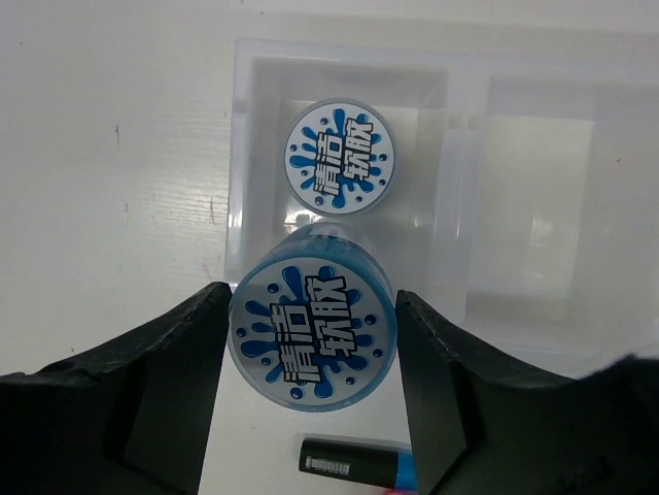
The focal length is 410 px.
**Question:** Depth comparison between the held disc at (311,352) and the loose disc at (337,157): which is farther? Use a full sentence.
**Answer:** Seen from the camera, of the held disc at (311,352) and the loose disc at (337,157) the further one is the loose disc.

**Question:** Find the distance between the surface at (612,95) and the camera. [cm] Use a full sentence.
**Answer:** Looking through the camera, the surface at (612,95) is about 27.3 centimeters away.

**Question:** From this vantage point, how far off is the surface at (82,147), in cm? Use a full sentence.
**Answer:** From the lens, the surface at (82,147) is about 29.3 centimeters away.

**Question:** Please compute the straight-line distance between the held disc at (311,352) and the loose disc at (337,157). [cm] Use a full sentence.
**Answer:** The held disc at (311,352) and the loose disc at (337,157) sit about 11.3 centimeters from each other.

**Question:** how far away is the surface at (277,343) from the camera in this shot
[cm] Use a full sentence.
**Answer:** Along the camera's viewing axis, the surface at (277,343) is 14.5 centimeters out.

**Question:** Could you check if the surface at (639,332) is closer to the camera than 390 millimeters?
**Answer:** yep

